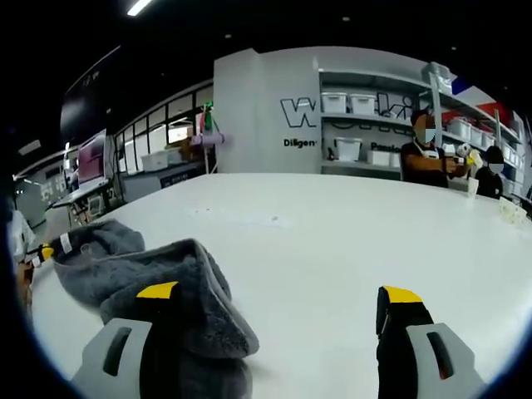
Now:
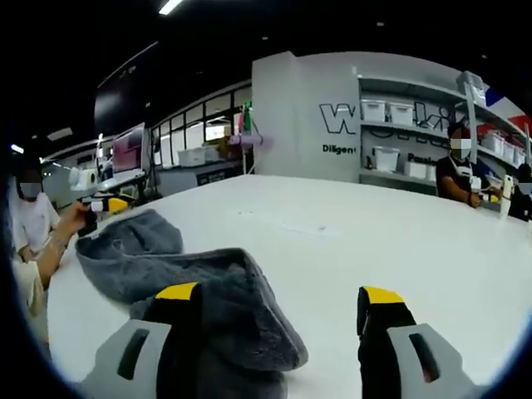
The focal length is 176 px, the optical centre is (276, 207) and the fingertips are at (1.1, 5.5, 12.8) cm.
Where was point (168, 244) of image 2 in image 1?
[131, 247]
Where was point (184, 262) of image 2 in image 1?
[145, 259]
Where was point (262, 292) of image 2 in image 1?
[208, 277]
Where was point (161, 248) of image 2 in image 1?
[125, 250]
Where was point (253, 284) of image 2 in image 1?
[201, 271]
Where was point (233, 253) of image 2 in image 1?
[186, 245]
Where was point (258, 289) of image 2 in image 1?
[205, 275]
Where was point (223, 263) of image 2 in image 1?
[178, 256]
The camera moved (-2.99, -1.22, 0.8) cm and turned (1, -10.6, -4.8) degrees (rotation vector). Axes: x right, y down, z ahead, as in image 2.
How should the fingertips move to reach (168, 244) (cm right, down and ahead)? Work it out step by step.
Same point in image 1: (131, 247)
Lens distortion: too large to triangulate
Estimated depth ≈ 27.3 cm
Right of the camera ≈ -19.7 cm
Down from the camera ≈ 6.8 cm
Offset = (right, down, depth) - fingertips = (-19.7, 6.8, 27.3) - (1.1, 5.5, 12.8) = (-20.8, 1.3, 14.5) cm
If I closed now, would that point be between the fingertips? no
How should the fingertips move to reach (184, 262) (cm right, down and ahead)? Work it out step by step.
Same point in image 1: (145, 259)
Lens distortion: too large to triangulate
Estimated depth ≈ 20.4 cm
Right of the camera ≈ -12.3 cm
Down from the camera ≈ 7.3 cm
Offset = (right, down, depth) - fingertips = (-12.3, 7.3, 20.4) - (1.1, 5.5, 12.8) = (-13.4, 1.8, 7.6) cm
If I closed now, would that point be between the fingertips? no
